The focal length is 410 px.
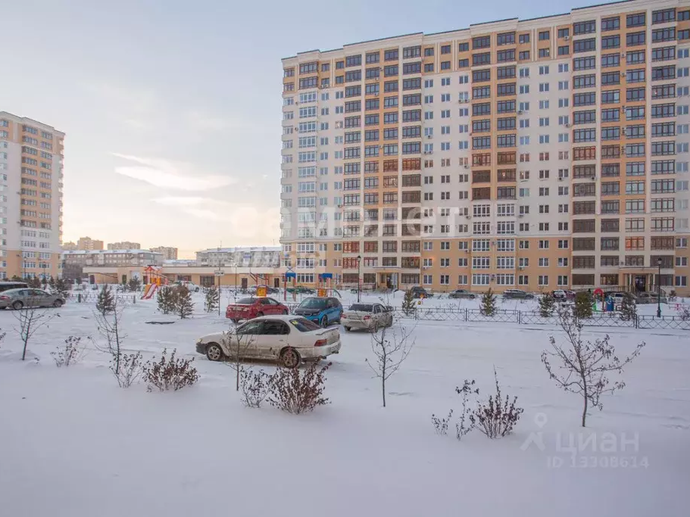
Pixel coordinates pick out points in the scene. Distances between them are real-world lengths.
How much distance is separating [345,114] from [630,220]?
46162 mm

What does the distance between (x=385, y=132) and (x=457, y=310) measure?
44843 mm

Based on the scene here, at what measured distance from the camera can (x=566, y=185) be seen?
6138 centimetres

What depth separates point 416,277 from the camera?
6712 cm

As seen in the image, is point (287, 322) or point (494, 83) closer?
point (287, 322)

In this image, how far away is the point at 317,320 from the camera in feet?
66.7

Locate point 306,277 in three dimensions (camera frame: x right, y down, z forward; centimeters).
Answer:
(-684, 335, 7225)

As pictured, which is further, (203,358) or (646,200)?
(646,200)

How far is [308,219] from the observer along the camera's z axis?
7251cm

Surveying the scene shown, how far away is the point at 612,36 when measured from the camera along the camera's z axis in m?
58.8

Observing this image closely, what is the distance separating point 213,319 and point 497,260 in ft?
162

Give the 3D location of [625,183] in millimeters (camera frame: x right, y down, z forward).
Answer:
(39924, -10654, 59148)

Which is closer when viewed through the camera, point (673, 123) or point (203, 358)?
point (203, 358)

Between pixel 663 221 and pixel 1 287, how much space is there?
246 feet

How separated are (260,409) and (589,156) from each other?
66.8m

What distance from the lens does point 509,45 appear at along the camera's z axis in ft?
204

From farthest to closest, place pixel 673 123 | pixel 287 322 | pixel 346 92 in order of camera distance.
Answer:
pixel 346 92
pixel 673 123
pixel 287 322

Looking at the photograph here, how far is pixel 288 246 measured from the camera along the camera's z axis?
74.5 meters

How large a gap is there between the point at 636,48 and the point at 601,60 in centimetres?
444

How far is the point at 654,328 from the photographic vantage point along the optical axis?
885 inches

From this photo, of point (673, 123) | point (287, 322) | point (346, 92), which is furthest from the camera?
point (346, 92)

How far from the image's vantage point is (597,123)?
59.7 meters

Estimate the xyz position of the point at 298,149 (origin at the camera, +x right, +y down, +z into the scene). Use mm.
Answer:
(-8414, -19460, 73101)
